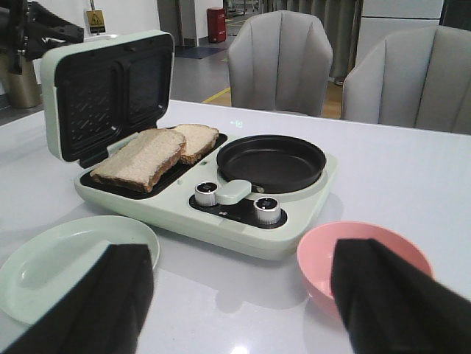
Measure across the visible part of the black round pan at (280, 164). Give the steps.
True size: about 15.5 cm
Opposite edges: (218, 164), (324, 164)
Size in the image = 324 - 218 = 106 px
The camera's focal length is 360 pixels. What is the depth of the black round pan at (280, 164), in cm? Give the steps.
Distance = focal length * true size / size in the image = 360 * 15.5 / 106 = 52.6 cm
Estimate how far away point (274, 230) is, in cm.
41.8
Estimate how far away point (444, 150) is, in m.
0.731
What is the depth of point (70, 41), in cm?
53.3
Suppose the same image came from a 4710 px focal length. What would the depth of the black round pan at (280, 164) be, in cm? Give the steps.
Distance = focal length * true size / size in the image = 4710 * 15.5 / 106 = 688.7 cm
